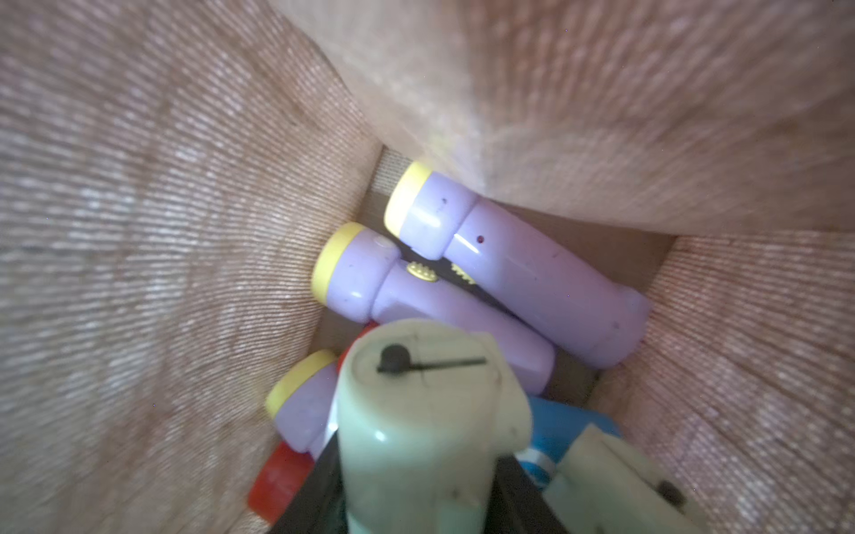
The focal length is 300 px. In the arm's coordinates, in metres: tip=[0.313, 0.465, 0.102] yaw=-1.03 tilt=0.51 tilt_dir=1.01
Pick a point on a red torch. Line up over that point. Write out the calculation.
Red torch: pixel (278, 482)
Spot straight below the gripper: (417, 437)
Gap right in the picture ≈ -0.091 m
Gap up in the picture ≈ -0.062 m
Picture right, in the arm's axes = (cos(yaw), sin(yaw)) = (cos(-1.03), sin(-1.03)) = (0.515, -0.857)
Picture up, in the arm's axes = (-sin(yaw), cos(yaw)) = (0.857, 0.515)
Move = gap right · picture right + gap up · picture up = -0.091 · (0.515, -0.857) + (-0.062) · (0.857, 0.515) = (-0.100, 0.046) m
New position = tip + move = (0.313, 0.465) + (-0.100, 0.046) = (0.213, 0.511) m
Distance to move = √((-0.100)² + 0.046²) = 0.110 m
Already lined up (within 0.02 m)? 0.110 ≥ 0.02, so no
